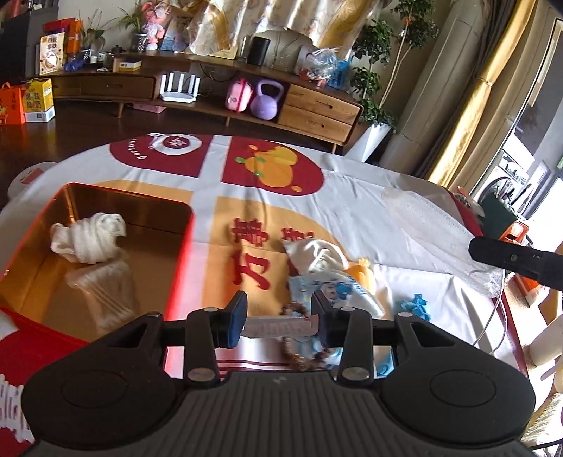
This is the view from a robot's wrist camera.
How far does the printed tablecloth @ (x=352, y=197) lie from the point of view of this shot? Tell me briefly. Approximately 55 centimetres.
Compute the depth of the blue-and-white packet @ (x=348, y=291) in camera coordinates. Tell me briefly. Its depth is about 31 centimetres.
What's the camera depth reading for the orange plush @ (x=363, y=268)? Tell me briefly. The orange plush @ (x=363, y=268) sits about 34 centimetres away.
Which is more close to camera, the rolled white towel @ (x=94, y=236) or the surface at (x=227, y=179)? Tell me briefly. The rolled white towel @ (x=94, y=236) is closer.
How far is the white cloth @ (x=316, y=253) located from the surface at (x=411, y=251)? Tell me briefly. Somewhere around 24 centimetres.
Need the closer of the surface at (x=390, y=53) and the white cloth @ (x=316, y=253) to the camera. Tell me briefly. That would be the white cloth @ (x=316, y=253).
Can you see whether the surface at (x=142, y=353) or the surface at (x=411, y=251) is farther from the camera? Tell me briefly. The surface at (x=411, y=251) is the farther one.
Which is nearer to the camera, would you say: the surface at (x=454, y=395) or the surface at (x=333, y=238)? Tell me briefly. That's the surface at (x=454, y=395).
